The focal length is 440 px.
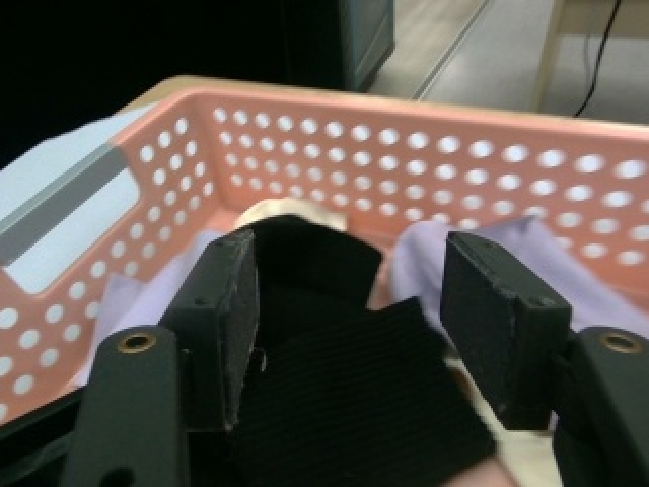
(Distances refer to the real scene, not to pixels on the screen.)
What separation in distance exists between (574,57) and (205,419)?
1957 millimetres

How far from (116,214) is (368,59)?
1619 mm

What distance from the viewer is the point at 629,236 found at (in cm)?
20.2

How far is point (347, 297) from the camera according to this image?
0.212 m

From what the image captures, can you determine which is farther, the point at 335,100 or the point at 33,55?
the point at 33,55

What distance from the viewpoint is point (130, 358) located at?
2.48 inches

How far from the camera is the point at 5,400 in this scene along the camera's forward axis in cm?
19.2

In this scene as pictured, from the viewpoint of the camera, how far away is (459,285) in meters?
0.094

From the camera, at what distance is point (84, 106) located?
1114 mm

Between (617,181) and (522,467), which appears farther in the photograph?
(617,181)

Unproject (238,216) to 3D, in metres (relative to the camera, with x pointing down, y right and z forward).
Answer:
(-0.019, -0.059, 0.298)

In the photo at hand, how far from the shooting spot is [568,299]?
0.621 feet

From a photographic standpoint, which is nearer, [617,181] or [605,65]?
[617,181]

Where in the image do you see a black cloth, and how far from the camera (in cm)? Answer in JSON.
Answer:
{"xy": [347, 400], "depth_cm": 17.0}

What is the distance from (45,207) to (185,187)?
0.087m

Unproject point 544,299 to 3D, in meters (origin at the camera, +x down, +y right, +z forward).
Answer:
(0.009, 0.036, 0.072)

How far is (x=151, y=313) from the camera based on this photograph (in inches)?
8.32

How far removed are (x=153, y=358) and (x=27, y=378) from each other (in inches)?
7.16
